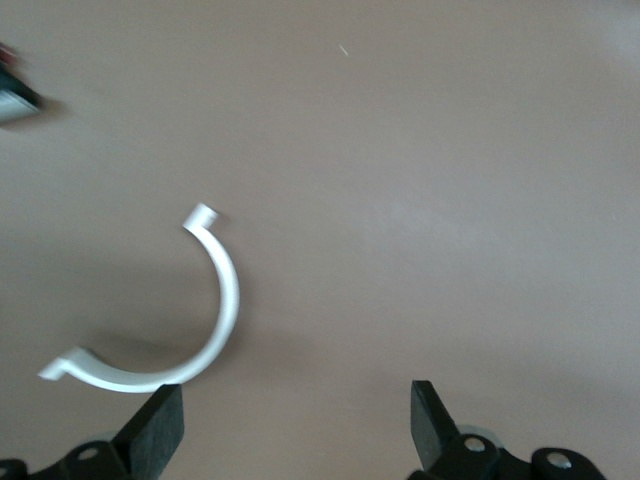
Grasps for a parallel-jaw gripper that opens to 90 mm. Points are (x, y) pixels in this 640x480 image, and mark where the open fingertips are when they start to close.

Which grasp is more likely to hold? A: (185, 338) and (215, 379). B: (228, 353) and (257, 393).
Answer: A

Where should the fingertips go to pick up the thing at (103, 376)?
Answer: [[189, 342], [219, 367]]

